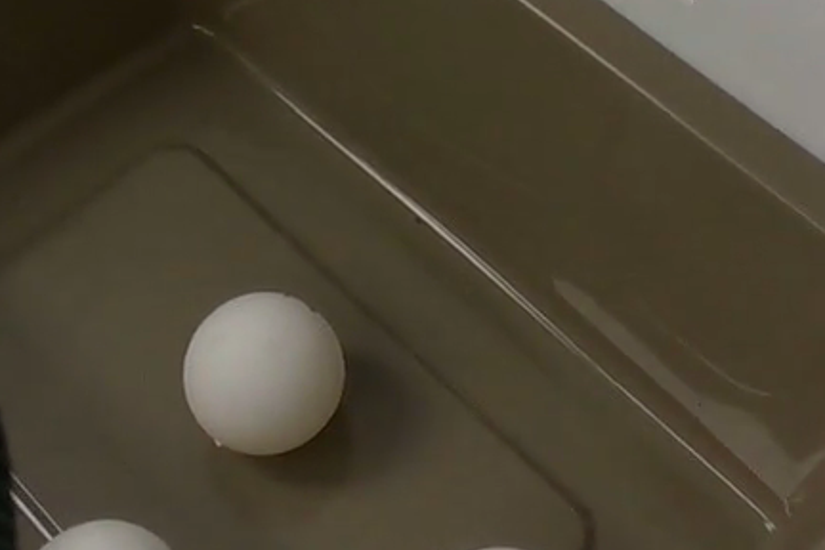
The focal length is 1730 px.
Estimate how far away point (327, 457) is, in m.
0.444
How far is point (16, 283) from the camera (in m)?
0.482
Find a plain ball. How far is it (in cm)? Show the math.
Location: (266, 361)
Endpoints: (207, 317), (320, 431)
Size in pixels = √((320 - 207)² + (431 - 317)²) = 161 px
True size ≈ 4.0 cm
Depth = focal length × true size / size in pixels = 1730 × 4.0 / 161 = 43.0 cm
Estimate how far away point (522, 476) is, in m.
0.439
